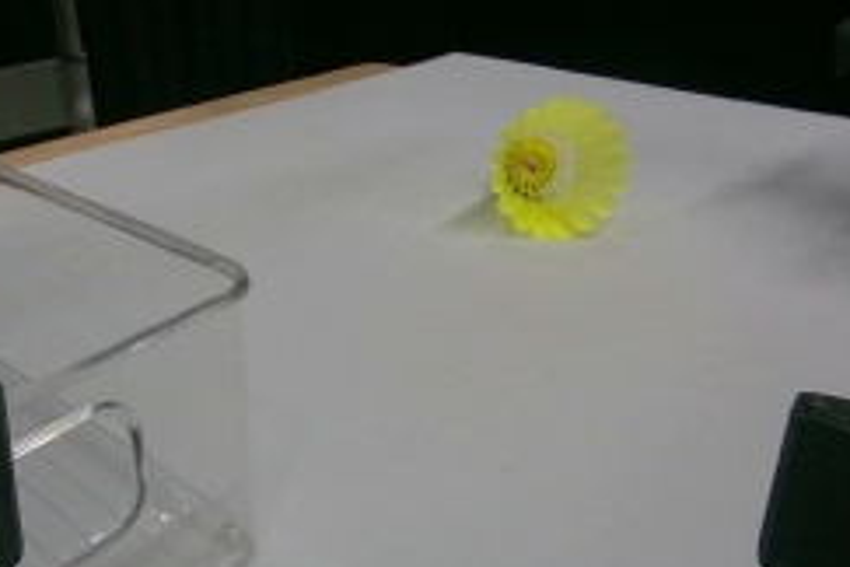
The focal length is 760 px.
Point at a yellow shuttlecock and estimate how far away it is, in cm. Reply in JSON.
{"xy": [561, 159], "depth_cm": 36.3}
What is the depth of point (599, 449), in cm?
23.5
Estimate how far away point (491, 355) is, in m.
0.277
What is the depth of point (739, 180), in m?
0.430
